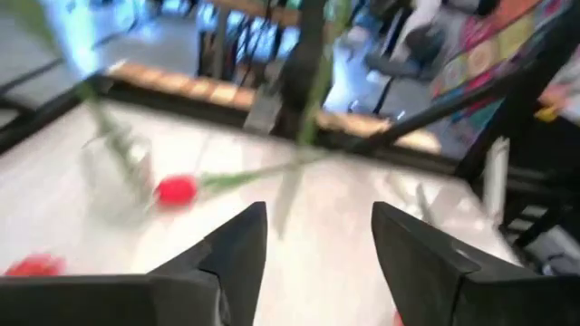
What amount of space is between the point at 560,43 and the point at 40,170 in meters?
0.728

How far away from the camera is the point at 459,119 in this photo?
9.863ft

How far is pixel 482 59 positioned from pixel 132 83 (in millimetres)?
3088

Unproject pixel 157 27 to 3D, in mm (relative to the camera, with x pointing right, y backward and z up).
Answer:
(-1580, -3385, 1609)

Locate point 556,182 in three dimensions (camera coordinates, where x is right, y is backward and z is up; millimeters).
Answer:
(561, -617, -36)

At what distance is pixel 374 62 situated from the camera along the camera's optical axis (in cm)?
242.7

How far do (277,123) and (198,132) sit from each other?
0.144 meters

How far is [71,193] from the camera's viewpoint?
34.5 cm

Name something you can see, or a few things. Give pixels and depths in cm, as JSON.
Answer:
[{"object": "red tulip", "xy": [177, 189], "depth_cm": 35.6}]

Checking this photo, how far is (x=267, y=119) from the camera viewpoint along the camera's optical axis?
0.556 metres

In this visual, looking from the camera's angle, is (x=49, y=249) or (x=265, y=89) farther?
(x=265, y=89)

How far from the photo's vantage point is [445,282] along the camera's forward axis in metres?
0.063

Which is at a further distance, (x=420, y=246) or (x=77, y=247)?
(x=77, y=247)

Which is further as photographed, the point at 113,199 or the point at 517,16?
the point at 517,16

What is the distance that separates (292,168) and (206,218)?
174 mm

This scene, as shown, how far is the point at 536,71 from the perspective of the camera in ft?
1.468

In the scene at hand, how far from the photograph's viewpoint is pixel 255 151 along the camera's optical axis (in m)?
0.500

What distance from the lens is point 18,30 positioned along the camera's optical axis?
2578 millimetres
